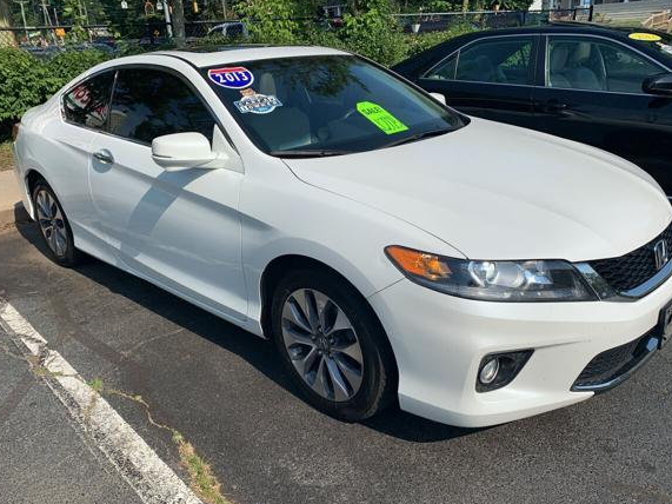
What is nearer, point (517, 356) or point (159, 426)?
point (517, 356)

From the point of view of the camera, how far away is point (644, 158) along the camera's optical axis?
5.03m

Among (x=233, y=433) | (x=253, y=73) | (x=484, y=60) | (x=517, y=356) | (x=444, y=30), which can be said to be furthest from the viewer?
(x=444, y=30)

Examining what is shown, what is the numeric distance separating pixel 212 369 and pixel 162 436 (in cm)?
60

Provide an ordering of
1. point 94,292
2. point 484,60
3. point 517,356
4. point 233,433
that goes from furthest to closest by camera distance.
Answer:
point 484,60, point 94,292, point 233,433, point 517,356

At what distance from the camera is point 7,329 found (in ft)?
13.2

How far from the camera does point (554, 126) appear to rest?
5441 millimetres

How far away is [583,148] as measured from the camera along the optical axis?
3562 mm

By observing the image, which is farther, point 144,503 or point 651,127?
point 651,127

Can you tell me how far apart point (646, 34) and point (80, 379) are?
16.2 feet

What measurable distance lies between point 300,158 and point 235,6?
28.4 feet

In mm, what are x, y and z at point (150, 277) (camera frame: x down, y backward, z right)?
(147, -3811, -1077)

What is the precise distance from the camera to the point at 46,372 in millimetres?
3475

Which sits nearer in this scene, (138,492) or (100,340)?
(138,492)

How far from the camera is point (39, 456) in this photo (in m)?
2.78

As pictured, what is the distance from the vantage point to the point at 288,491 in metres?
2.53

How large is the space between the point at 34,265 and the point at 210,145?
2.68 meters

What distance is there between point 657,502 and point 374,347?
116 cm

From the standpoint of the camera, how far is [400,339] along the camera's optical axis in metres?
2.47

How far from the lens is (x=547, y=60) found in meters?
5.51

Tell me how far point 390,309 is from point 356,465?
2.26ft

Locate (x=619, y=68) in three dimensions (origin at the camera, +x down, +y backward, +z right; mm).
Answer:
(-1430, -5203, 2217)

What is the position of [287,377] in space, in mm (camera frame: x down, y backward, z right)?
(634, -3330, -244)
